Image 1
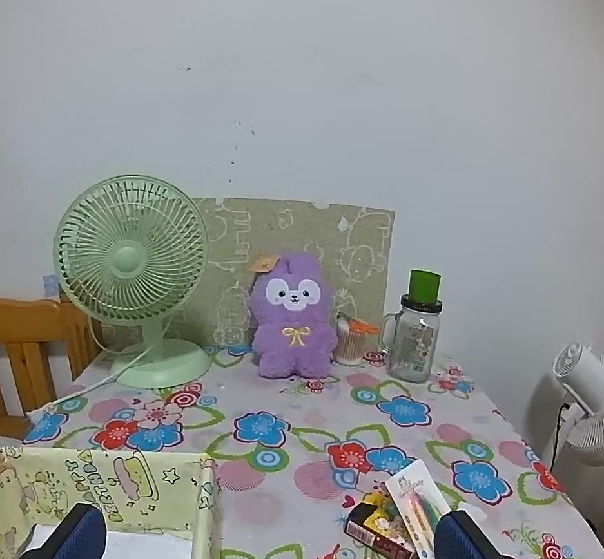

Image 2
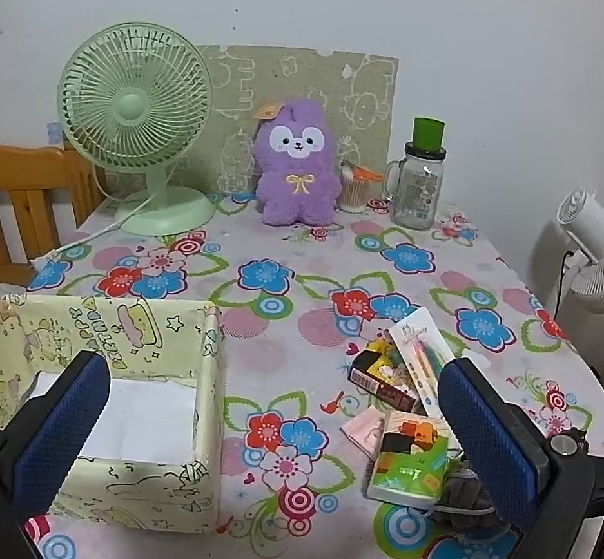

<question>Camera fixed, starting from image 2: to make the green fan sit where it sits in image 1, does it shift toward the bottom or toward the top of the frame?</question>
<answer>Toward the bottom</answer>
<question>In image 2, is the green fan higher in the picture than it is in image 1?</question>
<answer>Yes</answer>
